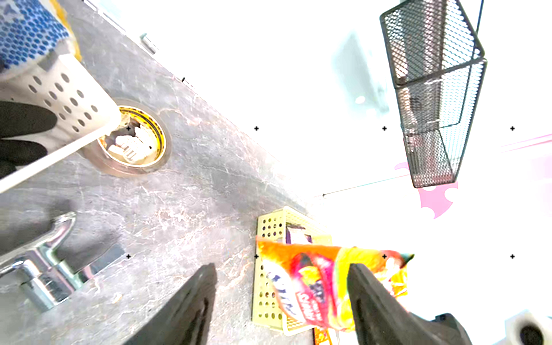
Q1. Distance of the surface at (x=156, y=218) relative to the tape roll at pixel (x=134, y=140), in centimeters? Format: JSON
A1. {"estimate_cm": 10.5}

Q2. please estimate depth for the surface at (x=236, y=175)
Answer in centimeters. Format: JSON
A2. {"estimate_cm": 43.4}

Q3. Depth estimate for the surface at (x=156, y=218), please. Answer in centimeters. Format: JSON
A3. {"estimate_cm": 27.3}

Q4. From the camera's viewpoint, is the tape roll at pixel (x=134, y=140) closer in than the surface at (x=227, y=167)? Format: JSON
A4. {"estimate": true}

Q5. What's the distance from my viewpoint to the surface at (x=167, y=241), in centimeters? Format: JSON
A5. {"estimate_cm": 27.7}

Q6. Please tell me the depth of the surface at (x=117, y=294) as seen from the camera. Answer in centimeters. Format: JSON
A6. {"estimate_cm": 21.9}

